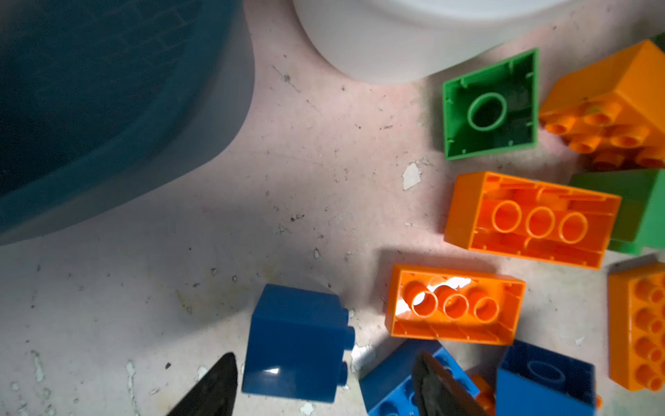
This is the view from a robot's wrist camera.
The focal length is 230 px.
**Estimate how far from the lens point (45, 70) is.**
about 9.9 centimeters

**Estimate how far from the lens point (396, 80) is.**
about 10.2 centimeters

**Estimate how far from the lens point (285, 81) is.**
about 10.8 centimeters

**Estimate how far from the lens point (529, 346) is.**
about 12.8 centimeters

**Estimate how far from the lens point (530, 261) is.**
about 12.9 centimeters

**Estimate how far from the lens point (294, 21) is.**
about 10.5 centimeters

